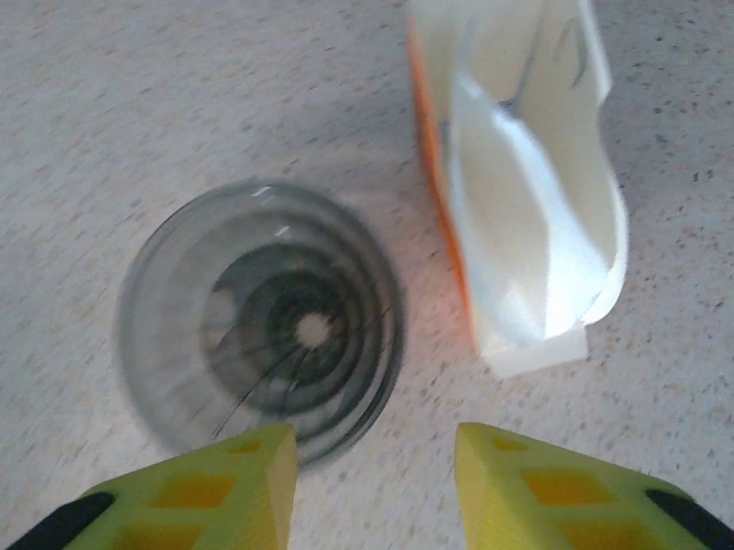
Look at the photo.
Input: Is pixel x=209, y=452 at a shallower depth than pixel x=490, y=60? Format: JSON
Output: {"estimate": true}
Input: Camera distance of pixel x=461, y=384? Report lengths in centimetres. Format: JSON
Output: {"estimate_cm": 22.4}
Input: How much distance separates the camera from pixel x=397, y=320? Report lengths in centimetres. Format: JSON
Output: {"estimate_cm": 15.5}
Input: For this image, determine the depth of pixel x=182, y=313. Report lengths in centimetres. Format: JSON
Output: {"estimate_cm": 18.1}
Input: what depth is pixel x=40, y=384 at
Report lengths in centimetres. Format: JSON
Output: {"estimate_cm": 25.3}
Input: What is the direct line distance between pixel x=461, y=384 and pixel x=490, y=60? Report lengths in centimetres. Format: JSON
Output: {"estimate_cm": 14.8}
